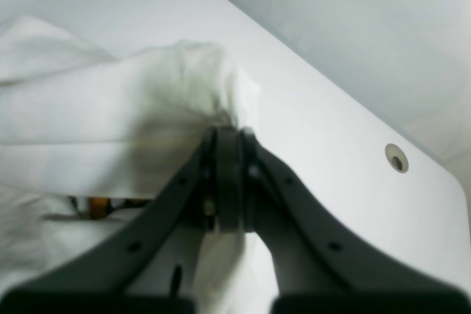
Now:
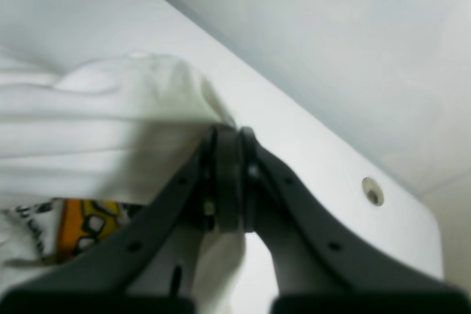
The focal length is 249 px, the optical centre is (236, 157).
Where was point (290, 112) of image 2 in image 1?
[310, 78]
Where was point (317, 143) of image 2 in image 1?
[338, 109]
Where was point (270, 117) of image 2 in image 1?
[289, 83]
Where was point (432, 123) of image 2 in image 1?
[461, 84]
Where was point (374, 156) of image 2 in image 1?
[396, 122]
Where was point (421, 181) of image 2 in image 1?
[445, 147]
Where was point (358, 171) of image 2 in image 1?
[380, 138]
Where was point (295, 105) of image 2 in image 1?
[314, 70]
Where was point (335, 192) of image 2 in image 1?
[358, 159]
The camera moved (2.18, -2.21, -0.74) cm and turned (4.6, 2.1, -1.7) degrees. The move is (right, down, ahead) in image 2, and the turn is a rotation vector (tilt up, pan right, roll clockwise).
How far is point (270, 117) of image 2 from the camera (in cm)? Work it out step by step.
Match in image 1: (289, 83)
Lens distortion: small
Without the rotation = (289, 83) rotated by (-4.6, -2.1, 1.7) degrees = (280, 106)
Disparity in y = 106 - 117 = -11 px
Pixels from centre = 106 - 157 = -51 px
Depth = (focal length × move down - pixels from centre × move ahead) / disparity = (249 × (-2.21) - (-51) × (-0.74)) / (-11) = (-550.29 - 37.74) / (-11) = -588.03 / (-11) = 53.5 cm
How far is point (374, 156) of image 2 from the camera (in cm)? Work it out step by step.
Match in image 1: (396, 122)
Lens distortion: small
Without the rotation = (396, 122) rotated by (-4.6, -2.1, 1.7) degrees = (383, 147)
Disparity in x = 383 - 374 = 9 px, too small to triangulate
Depth ≈ 68.9 cm
